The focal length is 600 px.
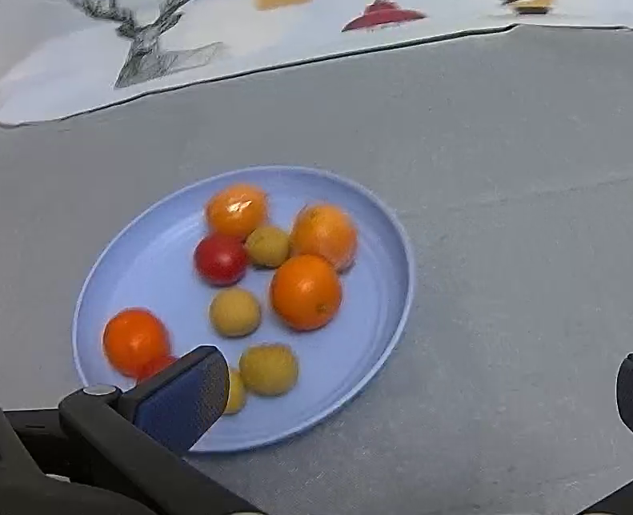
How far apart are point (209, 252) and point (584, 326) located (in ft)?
0.705

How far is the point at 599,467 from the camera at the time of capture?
0.773 feet

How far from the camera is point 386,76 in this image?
47.9 centimetres

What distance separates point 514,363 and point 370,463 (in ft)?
0.289

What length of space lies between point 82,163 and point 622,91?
1.471 ft

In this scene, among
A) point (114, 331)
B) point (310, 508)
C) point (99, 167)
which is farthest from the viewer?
point (99, 167)

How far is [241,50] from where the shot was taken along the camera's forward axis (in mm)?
559

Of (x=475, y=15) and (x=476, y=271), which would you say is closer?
(x=476, y=271)

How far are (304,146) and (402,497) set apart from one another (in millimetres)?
270

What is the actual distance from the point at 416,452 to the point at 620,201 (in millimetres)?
206

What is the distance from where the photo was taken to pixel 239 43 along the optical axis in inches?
22.38

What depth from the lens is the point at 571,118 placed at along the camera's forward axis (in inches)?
15.70

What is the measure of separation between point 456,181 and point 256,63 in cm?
25.0

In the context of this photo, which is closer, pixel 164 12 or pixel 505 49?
pixel 505 49

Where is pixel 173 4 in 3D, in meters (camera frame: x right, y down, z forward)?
(-0.169, -0.276, 0.614)

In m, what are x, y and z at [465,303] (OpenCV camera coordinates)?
(0.080, 0.025, 0.317)

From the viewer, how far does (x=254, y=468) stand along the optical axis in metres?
0.275

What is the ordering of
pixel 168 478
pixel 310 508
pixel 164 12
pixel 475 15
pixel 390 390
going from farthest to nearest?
1. pixel 164 12
2. pixel 475 15
3. pixel 390 390
4. pixel 310 508
5. pixel 168 478

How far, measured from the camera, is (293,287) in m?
0.308

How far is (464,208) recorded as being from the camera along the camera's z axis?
1.196 ft

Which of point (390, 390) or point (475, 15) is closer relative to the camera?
point (390, 390)

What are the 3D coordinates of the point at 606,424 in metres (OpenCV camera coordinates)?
(0.133, 0.081, 0.250)

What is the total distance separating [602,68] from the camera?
1.418ft
